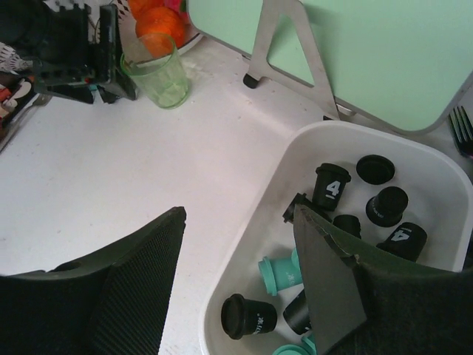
Operator: Exercise: find the lateral displacement from the fingertips to the fork near (x=459, y=121). (Unit: inches)
Robot: 9.6 inches right
Operator: What's the approach distance from the fingertips to the fork near (x=459, y=121) (inches)?
Robot: 6.5 inches
